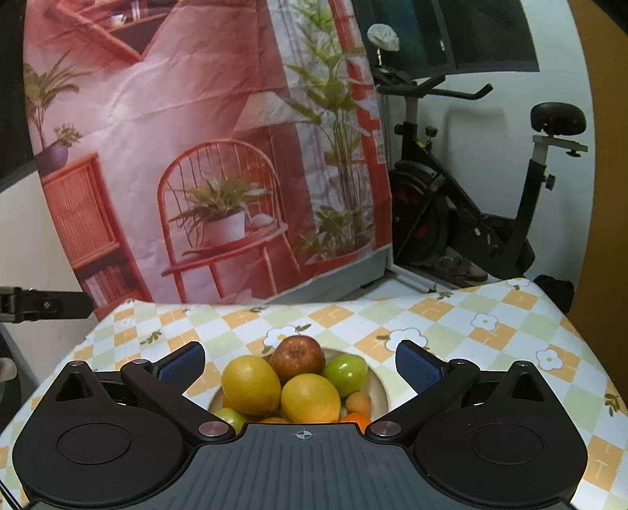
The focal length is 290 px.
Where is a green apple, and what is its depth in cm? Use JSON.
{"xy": [345, 373], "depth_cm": 28.3}
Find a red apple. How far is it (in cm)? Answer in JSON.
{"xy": [297, 354], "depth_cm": 30.3}
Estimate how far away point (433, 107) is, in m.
1.163
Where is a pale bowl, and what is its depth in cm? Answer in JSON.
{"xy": [379, 387], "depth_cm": 28.0}
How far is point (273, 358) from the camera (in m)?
0.313
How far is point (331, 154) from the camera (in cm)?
101.5
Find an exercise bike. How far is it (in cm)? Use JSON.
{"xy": [471, 220], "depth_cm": 84.5}
